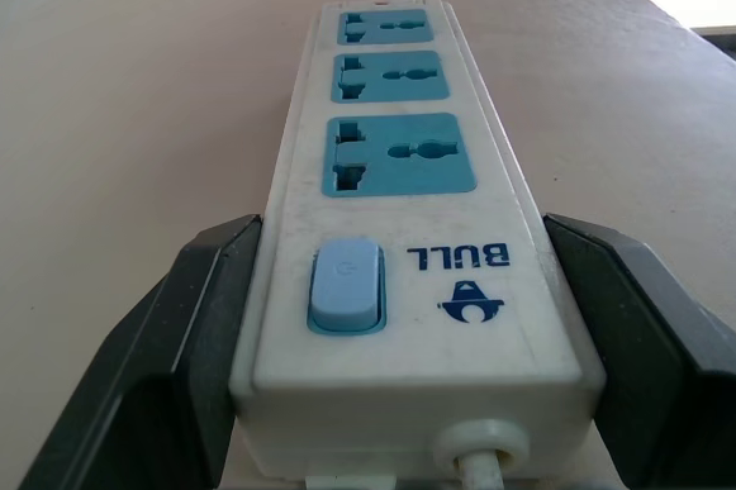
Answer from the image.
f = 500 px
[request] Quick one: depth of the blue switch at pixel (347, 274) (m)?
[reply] About 0.081 m.
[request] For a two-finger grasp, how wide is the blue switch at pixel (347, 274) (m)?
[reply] About 0.011 m.
